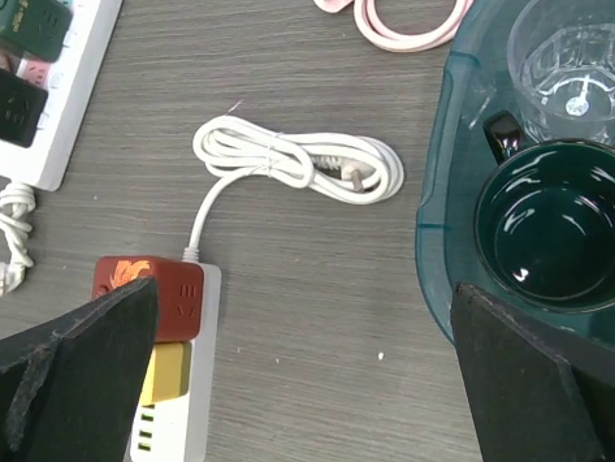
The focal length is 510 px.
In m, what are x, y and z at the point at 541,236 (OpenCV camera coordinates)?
(0.150, 0.003, 0.325)

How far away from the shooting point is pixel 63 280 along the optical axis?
0.482 m

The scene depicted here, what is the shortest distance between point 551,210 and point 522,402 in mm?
256

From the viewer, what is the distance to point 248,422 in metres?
0.389

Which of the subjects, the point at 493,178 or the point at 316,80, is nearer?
the point at 493,178

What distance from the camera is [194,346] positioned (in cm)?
38.3

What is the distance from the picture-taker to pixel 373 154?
34.9 centimetres

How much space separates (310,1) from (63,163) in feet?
0.919

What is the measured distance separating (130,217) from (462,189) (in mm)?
305

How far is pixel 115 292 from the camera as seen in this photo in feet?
0.433

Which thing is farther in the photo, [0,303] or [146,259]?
[0,303]

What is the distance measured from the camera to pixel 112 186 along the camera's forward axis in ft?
1.567

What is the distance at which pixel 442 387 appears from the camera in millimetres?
342

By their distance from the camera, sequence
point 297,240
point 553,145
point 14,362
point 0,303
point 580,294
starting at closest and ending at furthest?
1. point 14,362
2. point 553,145
3. point 580,294
4. point 297,240
5. point 0,303

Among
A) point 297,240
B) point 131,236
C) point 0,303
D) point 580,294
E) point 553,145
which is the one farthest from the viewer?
point 0,303

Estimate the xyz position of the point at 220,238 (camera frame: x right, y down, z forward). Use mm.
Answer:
(-72, 6, 425)

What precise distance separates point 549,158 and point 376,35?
0.176m

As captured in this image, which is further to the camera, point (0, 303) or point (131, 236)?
point (0, 303)

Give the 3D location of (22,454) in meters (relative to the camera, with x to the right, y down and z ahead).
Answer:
(-0.046, 0.036, 0.082)

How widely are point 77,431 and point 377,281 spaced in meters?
0.286

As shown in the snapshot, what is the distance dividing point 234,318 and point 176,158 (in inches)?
6.07

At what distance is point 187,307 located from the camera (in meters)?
0.364

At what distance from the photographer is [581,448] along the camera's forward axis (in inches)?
3.02
